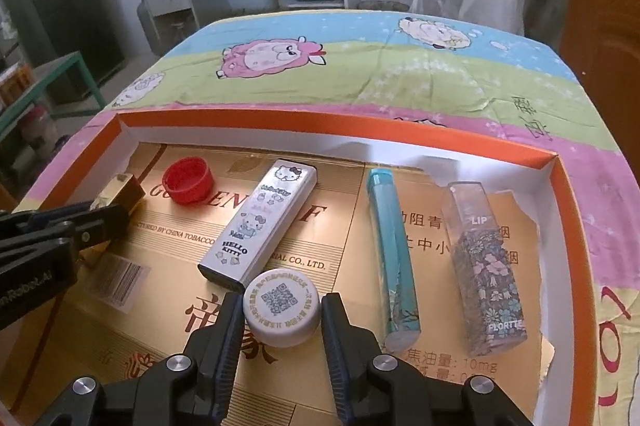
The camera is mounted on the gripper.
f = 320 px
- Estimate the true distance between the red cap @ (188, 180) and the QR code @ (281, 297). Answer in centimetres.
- I get 10.7 centimetres.
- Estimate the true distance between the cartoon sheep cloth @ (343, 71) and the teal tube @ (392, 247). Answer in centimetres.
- I get 20.1 centimetres.
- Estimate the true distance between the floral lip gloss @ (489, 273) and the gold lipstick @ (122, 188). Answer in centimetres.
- I get 19.7 centimetres.
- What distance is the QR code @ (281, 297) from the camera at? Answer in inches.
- Depth: 4.7 inches.
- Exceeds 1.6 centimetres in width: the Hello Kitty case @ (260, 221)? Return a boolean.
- True
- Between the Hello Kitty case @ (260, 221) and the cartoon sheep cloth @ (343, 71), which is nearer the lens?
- It looks like the Hello Kitty case is nearer.
